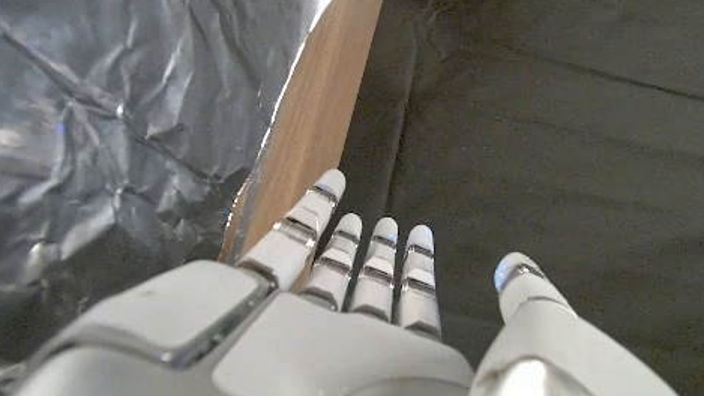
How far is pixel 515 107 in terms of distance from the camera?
1.715ft

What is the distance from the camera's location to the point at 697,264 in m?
0.467

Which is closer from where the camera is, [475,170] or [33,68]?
[33,68]

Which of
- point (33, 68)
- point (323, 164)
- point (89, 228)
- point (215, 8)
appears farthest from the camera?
point (323, 164)

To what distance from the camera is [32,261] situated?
0.389 feet

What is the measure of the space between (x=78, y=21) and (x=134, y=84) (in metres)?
0.026

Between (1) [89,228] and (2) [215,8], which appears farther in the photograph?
(2) [215,8]

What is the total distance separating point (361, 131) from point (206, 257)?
0.361 m

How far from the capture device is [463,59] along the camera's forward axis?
1.770ft

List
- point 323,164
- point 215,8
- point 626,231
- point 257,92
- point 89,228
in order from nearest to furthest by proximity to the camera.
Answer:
point 89,228, point 215,8, point 257,92, point 323,164, point 626,231

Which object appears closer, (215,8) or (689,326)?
(215,8)

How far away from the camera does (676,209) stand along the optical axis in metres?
0.487

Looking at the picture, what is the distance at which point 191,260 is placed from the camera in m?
0.199

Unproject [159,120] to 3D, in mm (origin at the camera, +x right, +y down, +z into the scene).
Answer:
(-83, -30, 163)

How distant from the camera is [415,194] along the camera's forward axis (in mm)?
510

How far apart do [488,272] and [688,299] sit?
32.8cm

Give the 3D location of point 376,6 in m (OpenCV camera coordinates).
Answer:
(0.039, -0.255, 0.517)

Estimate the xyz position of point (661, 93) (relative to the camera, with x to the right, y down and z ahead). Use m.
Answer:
(0.517, -0.162, 0.516)

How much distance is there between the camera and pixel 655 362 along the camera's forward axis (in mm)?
445

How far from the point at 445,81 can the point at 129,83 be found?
0.471 m

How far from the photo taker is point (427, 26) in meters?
0.555

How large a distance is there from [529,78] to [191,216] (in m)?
0.537

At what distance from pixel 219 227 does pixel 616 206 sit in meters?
0.579
